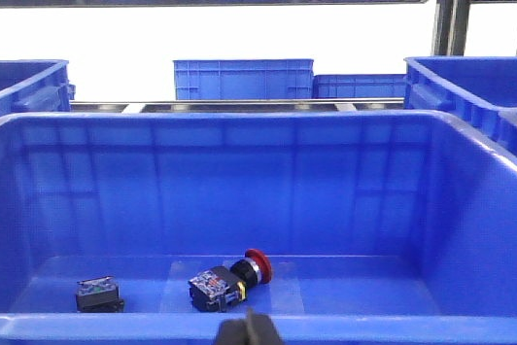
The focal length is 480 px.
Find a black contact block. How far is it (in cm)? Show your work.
Pixel: (99, 293)
Endpoints: (76, 294), (119, 294)
Apparent size = 119 - 76 = 43 px
Physical size ≈ 3.7 cm
Depth = focal length × physical size / apparent size = 480 × 3.7 / 43 = 41.3 cm
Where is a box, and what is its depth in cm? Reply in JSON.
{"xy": [143, 328], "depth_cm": 18.3}
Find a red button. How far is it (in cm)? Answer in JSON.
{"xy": [232, 277], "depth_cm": 45.4}
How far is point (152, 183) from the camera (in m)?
0.49
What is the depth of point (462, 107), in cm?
53.7
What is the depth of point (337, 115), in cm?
46.1
